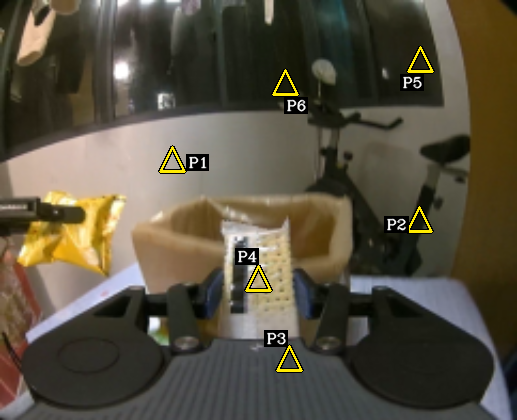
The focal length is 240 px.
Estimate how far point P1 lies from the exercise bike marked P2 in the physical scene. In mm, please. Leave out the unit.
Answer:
1225
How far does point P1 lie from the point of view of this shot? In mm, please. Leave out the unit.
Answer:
1202
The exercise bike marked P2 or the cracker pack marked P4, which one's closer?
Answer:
cracker pack
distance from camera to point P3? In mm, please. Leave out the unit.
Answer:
51
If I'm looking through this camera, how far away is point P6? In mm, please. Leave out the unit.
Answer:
1555
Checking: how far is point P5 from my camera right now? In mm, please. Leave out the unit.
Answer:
847
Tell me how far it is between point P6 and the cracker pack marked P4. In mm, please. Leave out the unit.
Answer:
1751
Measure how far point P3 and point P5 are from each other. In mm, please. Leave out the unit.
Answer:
1444
